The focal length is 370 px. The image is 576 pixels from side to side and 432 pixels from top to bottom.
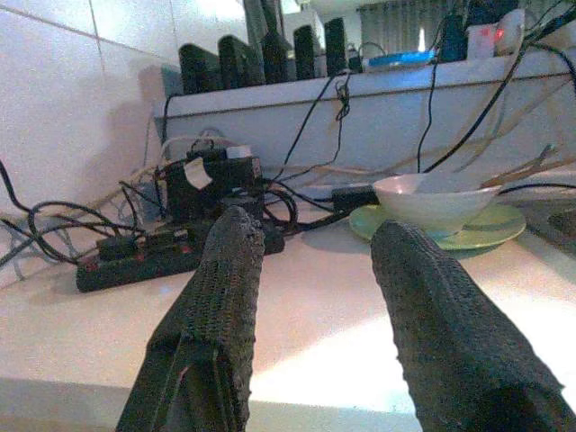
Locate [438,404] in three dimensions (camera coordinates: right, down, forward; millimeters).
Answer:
(27, 34, 67)

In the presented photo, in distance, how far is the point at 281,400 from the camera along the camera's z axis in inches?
9.31

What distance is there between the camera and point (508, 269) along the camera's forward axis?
1.216 ft

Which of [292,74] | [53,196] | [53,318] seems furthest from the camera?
[292,74]

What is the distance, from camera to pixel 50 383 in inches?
10.99

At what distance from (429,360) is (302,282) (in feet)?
1.09

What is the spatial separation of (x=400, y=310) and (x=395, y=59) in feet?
1.97

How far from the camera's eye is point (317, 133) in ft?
2.27

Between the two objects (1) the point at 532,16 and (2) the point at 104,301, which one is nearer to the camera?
(2) the point at 104,301

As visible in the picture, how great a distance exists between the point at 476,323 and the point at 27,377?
13.63 inches

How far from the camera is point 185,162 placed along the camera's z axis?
0.62 meters

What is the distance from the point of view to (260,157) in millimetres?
737

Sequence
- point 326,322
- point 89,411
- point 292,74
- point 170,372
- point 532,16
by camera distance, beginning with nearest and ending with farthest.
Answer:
point 170,372
point 89,411
point 326,322
point 532,16
point 292,74

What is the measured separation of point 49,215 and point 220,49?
45.6 cm

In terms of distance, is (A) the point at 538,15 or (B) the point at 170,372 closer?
(B) the point at 170,372

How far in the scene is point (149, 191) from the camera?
68.1 centimetres

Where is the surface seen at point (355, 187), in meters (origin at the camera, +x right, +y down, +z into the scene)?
(0.119, -0.057, 0.683)

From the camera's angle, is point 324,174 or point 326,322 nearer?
point 326,322

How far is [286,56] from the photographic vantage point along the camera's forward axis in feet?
2.43

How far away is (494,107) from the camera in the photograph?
0.60m

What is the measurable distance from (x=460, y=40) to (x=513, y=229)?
39.2 cm

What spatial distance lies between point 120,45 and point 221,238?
2.386 ft

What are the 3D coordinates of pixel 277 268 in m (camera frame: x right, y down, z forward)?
(-0.017, 0.061, 0.443)
